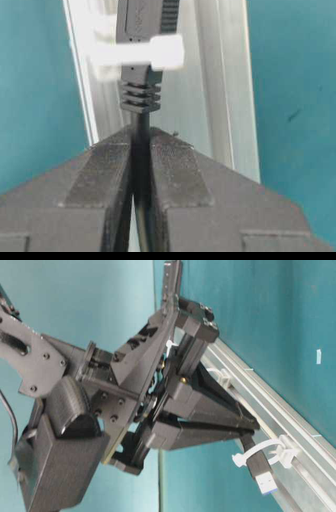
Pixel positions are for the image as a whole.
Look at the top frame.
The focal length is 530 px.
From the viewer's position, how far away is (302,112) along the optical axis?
23.0 cm

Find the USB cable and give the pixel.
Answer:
(142, 113)

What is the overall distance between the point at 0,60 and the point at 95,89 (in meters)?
0.040

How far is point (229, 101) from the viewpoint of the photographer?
0.633ft

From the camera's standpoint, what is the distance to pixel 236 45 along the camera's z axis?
186mm

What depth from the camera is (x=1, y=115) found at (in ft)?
0.636

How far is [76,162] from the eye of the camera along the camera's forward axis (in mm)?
113

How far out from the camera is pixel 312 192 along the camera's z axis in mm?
242

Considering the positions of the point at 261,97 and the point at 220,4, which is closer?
the point at 220,4

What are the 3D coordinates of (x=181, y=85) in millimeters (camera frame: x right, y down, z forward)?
(5, -15, 189)

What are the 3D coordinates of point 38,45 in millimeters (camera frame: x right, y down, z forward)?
(-47, -30, 191)

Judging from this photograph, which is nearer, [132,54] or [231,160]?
[132,54]

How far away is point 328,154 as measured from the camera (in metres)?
0.239

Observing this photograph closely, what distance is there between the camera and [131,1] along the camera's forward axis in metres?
0.137

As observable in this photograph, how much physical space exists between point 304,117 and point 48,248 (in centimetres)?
17.6

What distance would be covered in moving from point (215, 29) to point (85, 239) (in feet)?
0.405

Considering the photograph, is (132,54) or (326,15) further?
(326,15)
